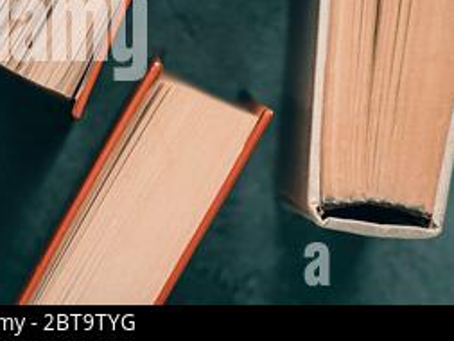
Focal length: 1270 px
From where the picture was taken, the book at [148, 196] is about 330 mm away.
